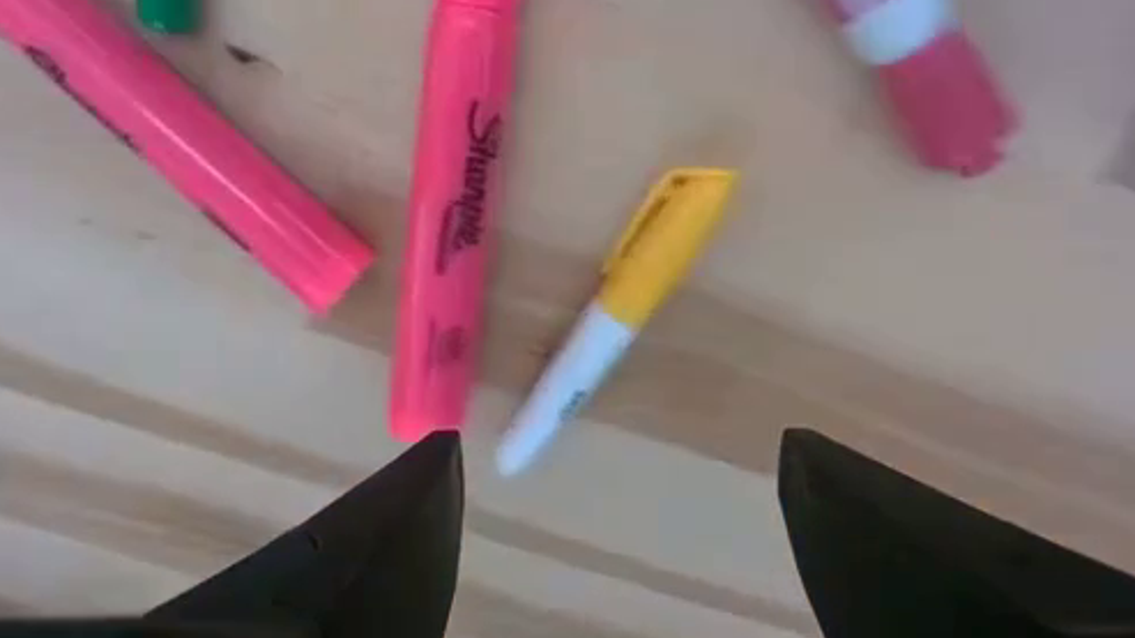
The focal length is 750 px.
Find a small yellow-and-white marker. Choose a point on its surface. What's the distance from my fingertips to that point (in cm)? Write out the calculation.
Where the fingertips would meet: pixel (622, 454), depth ≈ 10.9 cm
Small yellow-and-white marker: pixel (618, 319), depth ≈ 15.9 cm
Ahead = object depth − fingertip depth = 15.9 − 10.9 = 5.0 cm
Right of the fingertips ≈ 0.4 cm
Down from the fingertips ≈ -2.0 cm
Total distance = √(ahead² + right² + down²) = √(5.0² + 0.4² + (-2.0)²) = 5.4 cm
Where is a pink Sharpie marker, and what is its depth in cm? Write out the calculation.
Pixel: (452, 185)
Edge pixels: (416, 169), (498, 178)
Apparent size = √((498 − 416)² + (178 − 169)²) = 82 px
Physical size ≈ 1.6 cm
Depth = focal length × physical size / apparent size = 750 × 1.6 / 82 = 14.6 cm
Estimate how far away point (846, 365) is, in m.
0.164
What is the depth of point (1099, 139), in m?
0.143
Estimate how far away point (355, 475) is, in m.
0.190
